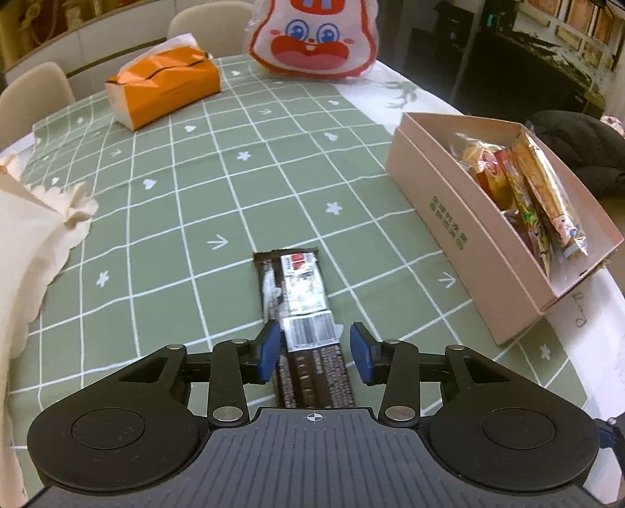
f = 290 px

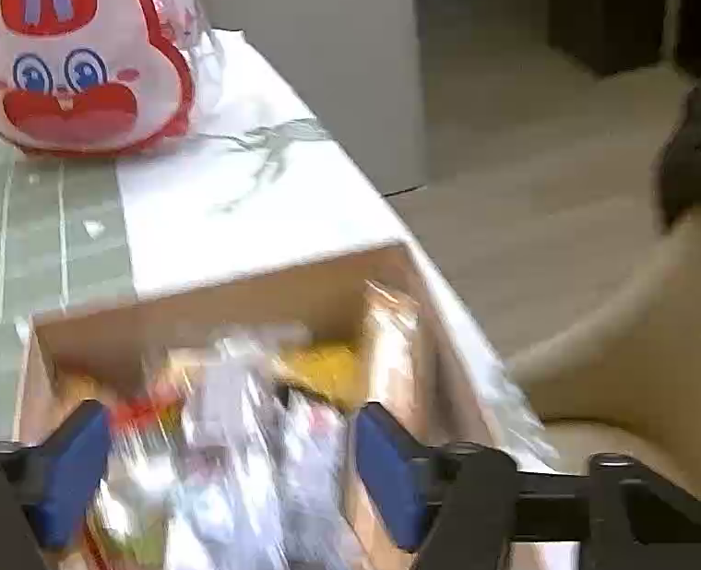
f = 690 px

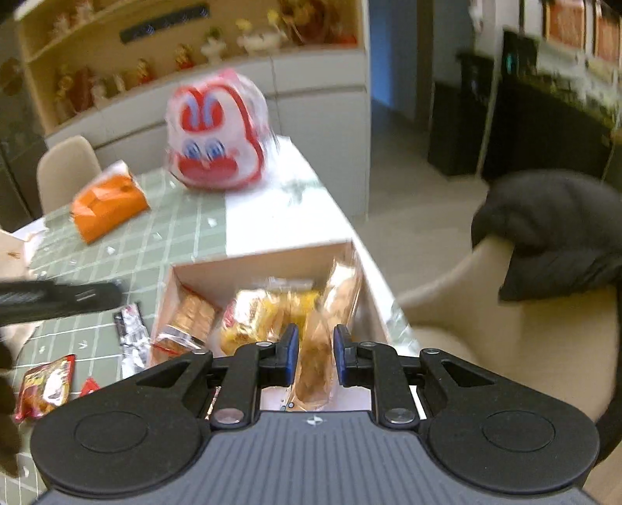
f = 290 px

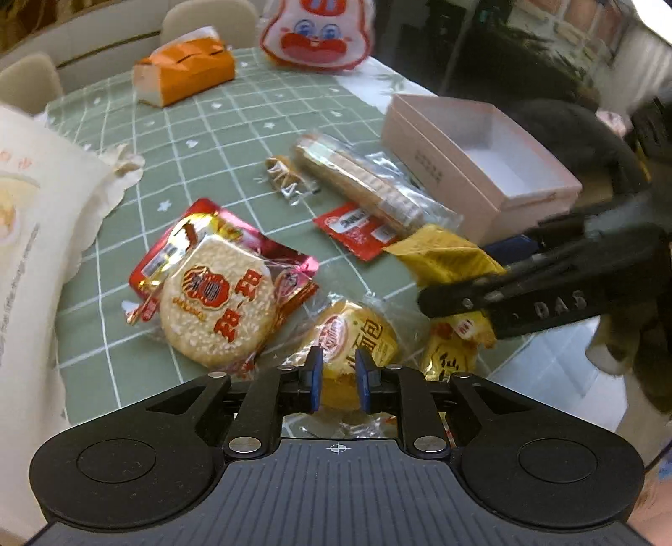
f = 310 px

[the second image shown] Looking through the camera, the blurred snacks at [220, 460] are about 25.8 cm away.
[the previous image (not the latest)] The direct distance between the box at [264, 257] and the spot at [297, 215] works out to 16.1 cm.
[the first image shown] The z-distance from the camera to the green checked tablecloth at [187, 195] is 24.6 cm.
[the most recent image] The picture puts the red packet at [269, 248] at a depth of 21.5 cm.
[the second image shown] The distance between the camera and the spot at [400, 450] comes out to 10.9 cm.
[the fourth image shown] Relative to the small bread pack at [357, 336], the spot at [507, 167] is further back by 23.5 cm.
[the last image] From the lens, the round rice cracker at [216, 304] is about 17.9 cm away.
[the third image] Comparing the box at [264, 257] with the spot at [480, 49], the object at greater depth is the spot at [480, 49].
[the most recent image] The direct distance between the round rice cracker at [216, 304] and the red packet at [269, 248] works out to 5.7 cm.
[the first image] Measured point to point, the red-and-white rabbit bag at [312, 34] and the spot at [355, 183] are 29.3 cm apart.
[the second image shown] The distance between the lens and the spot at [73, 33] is 47.3 cm.
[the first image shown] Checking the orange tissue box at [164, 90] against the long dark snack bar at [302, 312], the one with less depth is the long dark snack bar.
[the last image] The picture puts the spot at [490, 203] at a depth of 25.8 cm.
